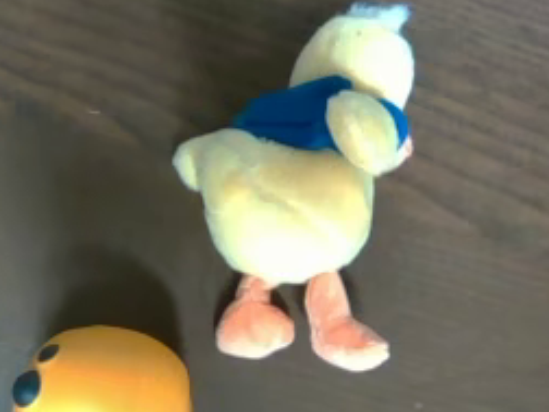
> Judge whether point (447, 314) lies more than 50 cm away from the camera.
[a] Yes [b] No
b
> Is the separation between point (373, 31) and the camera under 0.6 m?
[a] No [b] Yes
b
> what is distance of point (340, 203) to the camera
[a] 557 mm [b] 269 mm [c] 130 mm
b
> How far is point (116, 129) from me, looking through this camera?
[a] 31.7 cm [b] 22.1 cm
a
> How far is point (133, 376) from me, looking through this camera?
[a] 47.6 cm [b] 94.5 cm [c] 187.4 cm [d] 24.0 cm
d
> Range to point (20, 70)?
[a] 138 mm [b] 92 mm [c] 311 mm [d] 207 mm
c
